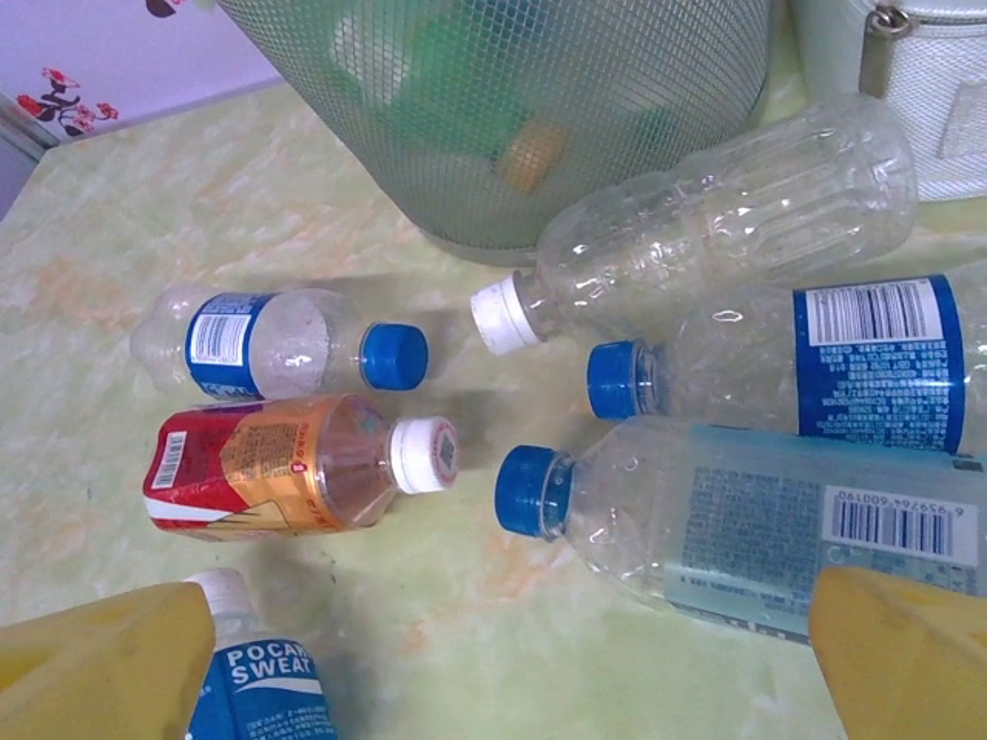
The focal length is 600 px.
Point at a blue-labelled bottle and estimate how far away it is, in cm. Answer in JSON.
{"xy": [717, 523], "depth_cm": 16.5}
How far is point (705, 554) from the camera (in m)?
0.163
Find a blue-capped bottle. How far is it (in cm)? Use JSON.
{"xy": [293, 343], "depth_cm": 27.0}
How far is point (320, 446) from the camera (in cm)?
23.0
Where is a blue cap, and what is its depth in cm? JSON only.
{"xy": [395, 347], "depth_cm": 26.1}
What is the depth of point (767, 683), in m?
0.191
